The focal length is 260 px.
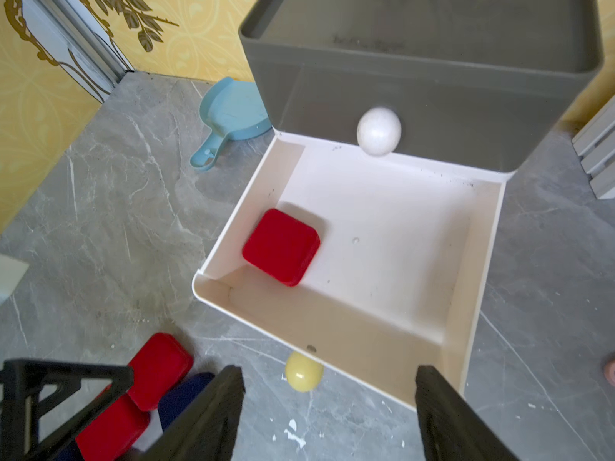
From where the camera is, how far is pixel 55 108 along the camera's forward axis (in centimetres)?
52.1

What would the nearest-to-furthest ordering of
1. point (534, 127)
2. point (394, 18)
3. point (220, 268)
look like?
1. point (534, 127)
2. point (394, 18)
3. point (220, 268)

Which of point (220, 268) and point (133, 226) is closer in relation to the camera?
point (220, 268)

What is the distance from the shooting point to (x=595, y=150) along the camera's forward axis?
29.9cm

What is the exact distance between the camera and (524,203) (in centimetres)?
31.3

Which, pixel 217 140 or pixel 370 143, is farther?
pixel 217 140

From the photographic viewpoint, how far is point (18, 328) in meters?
0.363

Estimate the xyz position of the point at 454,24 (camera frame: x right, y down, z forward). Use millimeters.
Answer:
(92, -120, 157)

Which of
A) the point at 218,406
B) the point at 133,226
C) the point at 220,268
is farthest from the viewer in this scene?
the point at 133,226

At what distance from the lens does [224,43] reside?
1.485ft

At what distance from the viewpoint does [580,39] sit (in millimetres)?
131

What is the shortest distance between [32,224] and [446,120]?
0.583 metres

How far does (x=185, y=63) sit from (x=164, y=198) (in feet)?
0.902

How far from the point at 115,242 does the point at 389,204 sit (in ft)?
1.267

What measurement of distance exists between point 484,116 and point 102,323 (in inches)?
17.61

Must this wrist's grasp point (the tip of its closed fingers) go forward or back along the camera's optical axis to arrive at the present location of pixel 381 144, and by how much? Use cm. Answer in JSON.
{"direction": "forward", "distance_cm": 6.9}

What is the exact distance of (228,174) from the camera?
0.410 meters

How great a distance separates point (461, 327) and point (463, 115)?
133 mm

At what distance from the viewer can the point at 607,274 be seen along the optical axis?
0.266 m

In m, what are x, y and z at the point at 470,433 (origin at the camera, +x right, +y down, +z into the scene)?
(0.040, 0.046, 0.061)

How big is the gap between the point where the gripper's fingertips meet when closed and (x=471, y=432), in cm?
4.8

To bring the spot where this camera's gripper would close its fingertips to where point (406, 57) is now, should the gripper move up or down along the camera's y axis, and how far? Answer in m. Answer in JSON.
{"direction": "up", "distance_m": 0.136}

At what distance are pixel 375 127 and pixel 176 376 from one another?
30.1 cm

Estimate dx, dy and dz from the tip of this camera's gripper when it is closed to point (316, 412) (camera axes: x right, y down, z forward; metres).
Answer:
(0.003, 0.124, 0.171)

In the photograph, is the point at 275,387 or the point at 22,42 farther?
the point at 22,42

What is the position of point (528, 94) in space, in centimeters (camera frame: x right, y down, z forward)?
(11.3, -6.5, 12.5)

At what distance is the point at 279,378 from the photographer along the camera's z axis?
28.4 centimetres
